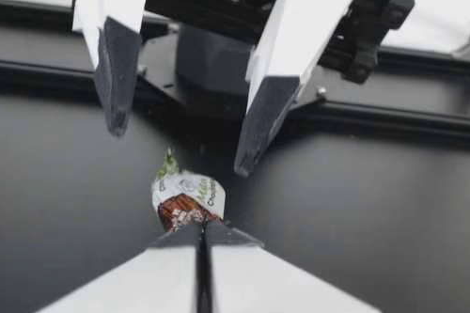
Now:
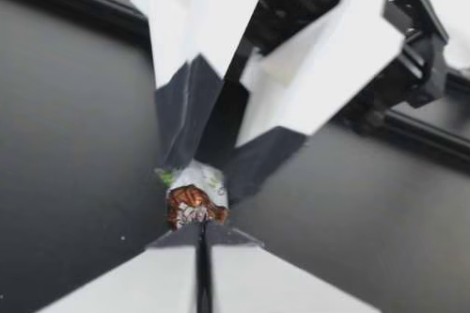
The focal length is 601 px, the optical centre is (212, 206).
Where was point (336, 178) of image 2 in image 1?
[347, 188]
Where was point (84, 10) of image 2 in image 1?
[71, 90]
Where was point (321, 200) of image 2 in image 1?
[336, 214]
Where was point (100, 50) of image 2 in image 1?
[92, 123]
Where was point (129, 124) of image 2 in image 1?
[132, 186]
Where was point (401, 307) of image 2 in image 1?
[441, 301]
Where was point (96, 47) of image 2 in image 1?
[88, 121]
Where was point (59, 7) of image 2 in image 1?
[47, 92]
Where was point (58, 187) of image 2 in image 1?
[75, 262]
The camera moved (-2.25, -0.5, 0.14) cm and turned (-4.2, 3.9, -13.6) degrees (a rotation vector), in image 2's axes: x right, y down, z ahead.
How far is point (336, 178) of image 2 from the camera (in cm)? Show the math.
Match in image 1: (347, 188)
Lens distortion: small
Corrected for the turn = (347, 188) rotated by (4.2, -3.9, 13.6) degrees = (311, 172)
Parallax in x = 311 − 336 = -25 px
Pixels from centre = 311 − 212 = 99 px
Depth = (focal length × move right − pixels from centre × move ahead) ÷ parallax = (601 × (-2.25) − 99 × 0.14) ÷ (-25) = (-1352.25 − 13.86) ÷ (-25) = -1366.11 ÷ (-25) = 54.6 cm
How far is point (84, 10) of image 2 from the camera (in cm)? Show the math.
Match in image 1: (71, 90)
Lens distortion: small
Corrected for the turn = (71, 90) rotated by (4.2, -3.9, 13.6) degrees = (62, 5)
Parallax in x = 62 − 84 = -22 px
Pixels from centre = 62 − 212 = -150 px
Depth = (focal length × move right − pixels from centre × move ahead) ÷ parallax = (601 × (-2.25) − (-150) × 0.14) ÷ (-22) = (-1352.25 − (-21)) ÷ (-22) = -1331.25 ÷ (-22) = 60.5 cm
